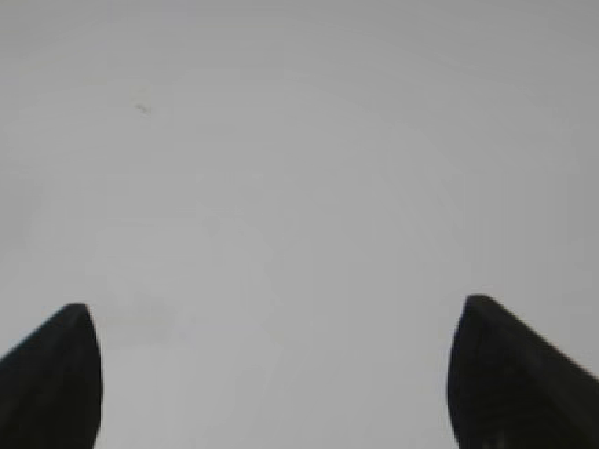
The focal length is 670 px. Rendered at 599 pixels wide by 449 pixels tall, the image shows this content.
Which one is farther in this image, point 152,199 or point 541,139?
point 541,139

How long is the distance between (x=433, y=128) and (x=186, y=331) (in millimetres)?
216

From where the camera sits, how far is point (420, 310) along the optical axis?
36.8cm

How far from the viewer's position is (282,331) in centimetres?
35.5

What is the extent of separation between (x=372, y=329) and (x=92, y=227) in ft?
0.554

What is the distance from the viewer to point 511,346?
10.1 centimetres

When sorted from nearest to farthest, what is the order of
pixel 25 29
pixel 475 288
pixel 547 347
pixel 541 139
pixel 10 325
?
pixel 547 347
pixel 10 325
pixel 475 288
pixel 541 139
pixel 25 29

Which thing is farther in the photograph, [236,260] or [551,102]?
[551,102]

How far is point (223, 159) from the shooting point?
42.6 cm

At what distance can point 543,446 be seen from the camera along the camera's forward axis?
0.289 feet

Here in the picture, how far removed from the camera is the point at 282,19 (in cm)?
51.6

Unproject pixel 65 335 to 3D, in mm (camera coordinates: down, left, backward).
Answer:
(17, 36, -103)

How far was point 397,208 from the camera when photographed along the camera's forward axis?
1.344 feet

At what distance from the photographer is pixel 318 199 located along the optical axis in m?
0.410

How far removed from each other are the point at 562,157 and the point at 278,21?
22.8 cm

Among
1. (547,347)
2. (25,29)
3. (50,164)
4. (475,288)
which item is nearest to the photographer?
(547,347)

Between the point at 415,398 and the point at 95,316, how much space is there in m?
0.169

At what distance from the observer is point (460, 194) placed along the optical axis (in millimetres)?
420

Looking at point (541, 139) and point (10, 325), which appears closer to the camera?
point (10, 325)

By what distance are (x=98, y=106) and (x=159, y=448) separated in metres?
0.235

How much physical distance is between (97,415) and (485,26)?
0.483 m

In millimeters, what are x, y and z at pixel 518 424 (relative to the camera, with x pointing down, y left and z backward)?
(28, -30, -96)

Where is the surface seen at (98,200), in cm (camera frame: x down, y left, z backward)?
(-1.4, 11.9, -39.9)
